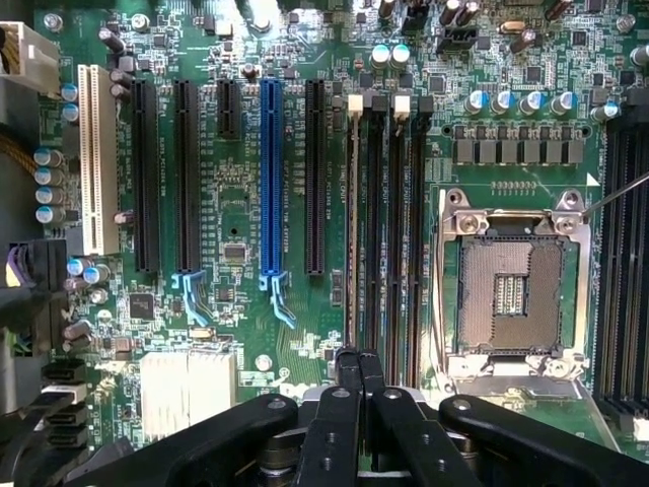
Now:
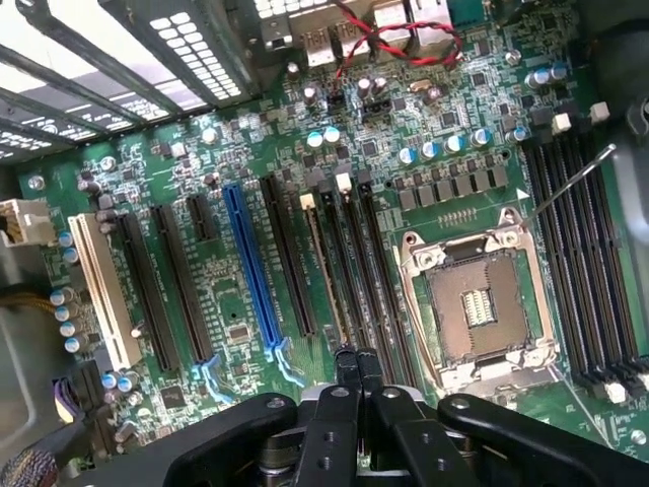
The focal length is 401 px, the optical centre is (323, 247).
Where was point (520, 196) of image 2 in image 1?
[589, 182]
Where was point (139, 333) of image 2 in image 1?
[123, 220]
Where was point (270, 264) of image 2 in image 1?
[291, 184]
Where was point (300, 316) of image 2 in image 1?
[310, 250]
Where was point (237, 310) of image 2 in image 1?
[240, 227]
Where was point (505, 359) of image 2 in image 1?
[524, 361]
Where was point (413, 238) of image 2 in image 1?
[458, 198]
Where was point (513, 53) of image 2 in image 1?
[626, 18]
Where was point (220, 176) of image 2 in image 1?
[262, 70]
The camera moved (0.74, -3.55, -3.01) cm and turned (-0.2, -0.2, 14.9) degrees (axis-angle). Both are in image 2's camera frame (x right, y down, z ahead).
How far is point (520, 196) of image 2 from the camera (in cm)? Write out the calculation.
Match in image 1: (589, 182)
Lens distortion: small
With the camera's turn undone = (589, 182) rotated by (0.2, 0.2, -14.9) degrees = (565, 114)
Disparity in y = 114 - 196 = -82 px
Pixels from centre = 114 - 247 = -133 px
Depth = (focal length * move down - pixels from centre * move ahead) / disparity = (401 * (-3.55) - (-133) * (-3.01)) / (-82) = (-1423.55 - 400.33) / (-82) = -1823.88 / (-82) = 22.2 cm
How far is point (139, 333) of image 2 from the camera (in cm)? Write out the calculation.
Match in image 1: (123, 220)
Lens distortion: small
With the camera's turn undone = (123, 220) rotated by (0.2, 0.2, -14.9) degrees = (124, 271)
Disparity in y = 271 - 333 = -62 px
Pixels from centre = 271 - 247 = 24 px
Depth = (focal length * move down - pixels from centre * move ahead) / disparity = (401 * (-3.55) - 24 * (-3.01)) / (-62) = (-1423.55 - (-72.24)) / (-62) = -1351.31 / (-62) = 21.8 cm
